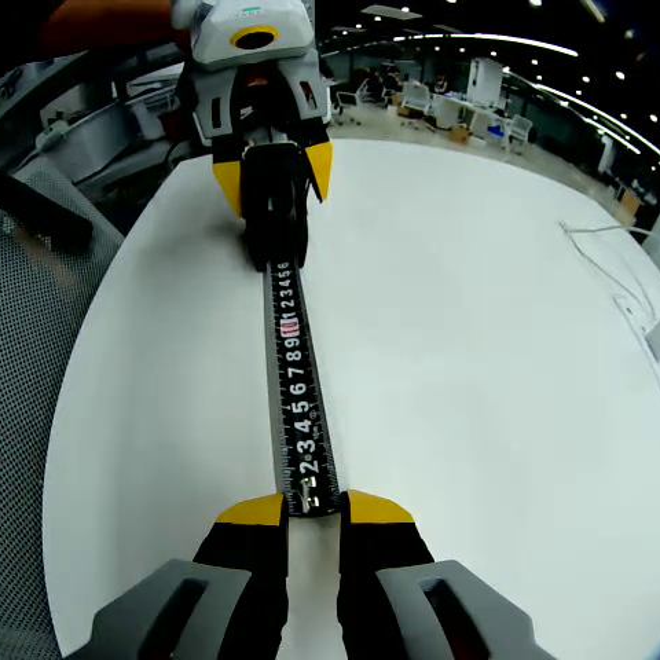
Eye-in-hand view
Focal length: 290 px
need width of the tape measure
0.9 in
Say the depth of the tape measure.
4.6 in
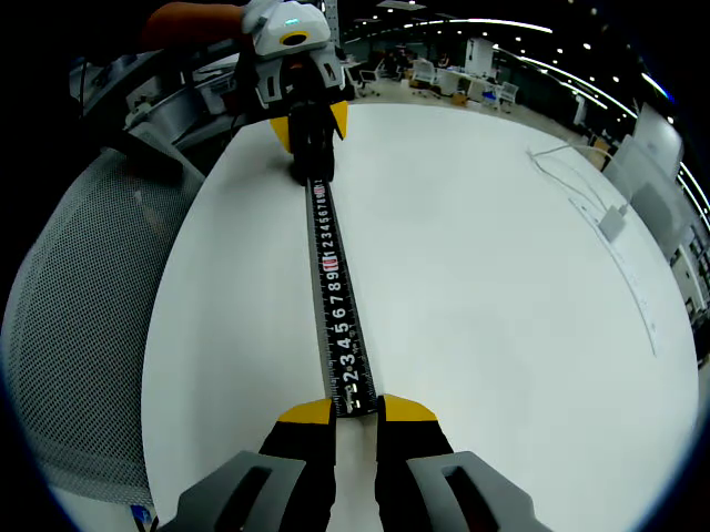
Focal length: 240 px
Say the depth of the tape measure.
5.2 in
